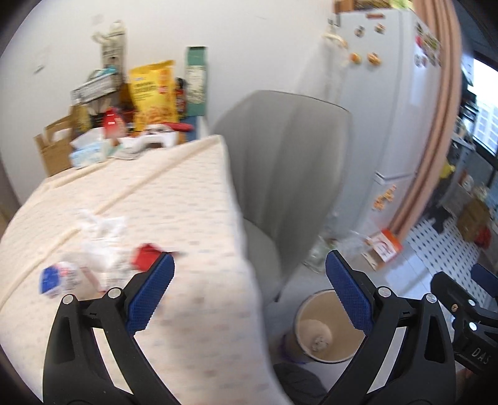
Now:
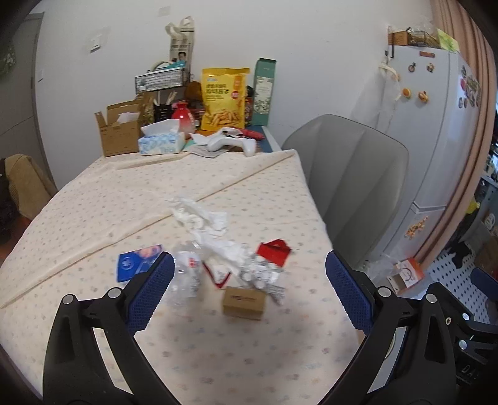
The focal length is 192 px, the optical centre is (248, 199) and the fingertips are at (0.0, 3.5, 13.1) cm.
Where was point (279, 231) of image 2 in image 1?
[175, 230]
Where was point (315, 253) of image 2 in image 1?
[210, 252]
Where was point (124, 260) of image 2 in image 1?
[44, 274]
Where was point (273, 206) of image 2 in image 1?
[177, 202]
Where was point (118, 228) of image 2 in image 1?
[46, 246]
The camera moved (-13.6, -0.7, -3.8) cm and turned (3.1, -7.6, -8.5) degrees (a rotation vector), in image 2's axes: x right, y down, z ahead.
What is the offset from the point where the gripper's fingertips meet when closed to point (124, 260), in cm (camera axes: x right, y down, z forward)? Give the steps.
In image 1: (44, 274)
Lens distortion: too large to triangulate
Estimated depth ≈ 22.0 cm
Right of the camera ≈ -17.7 cm
Down from the camera ≈ 8.7 cm
Offset = (right, down, depth) - fingertips = (-17.7, 8.7, 22.0) - (0.0, 3.5, 13.1) = (-17.7, 5.2, 8.9) cm
Would the fingertips close on that exact spot? no
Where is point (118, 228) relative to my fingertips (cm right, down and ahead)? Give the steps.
In image 1: (46, 246)
Lens distortion: too large to triangulate
Estimated depth ≈ 27.5 cm
Right of the camera ≈ -22.8 cm
Down from the camera ≈ 5.1 cm
Offset = (right, down, depth) - fingertips = (-22.8, 5.1, 27.5) - (0.0, 3.5, 13.1) = (-22.8, 1.6, 14.4) cm
Would the fingertips close on that exact spot? no
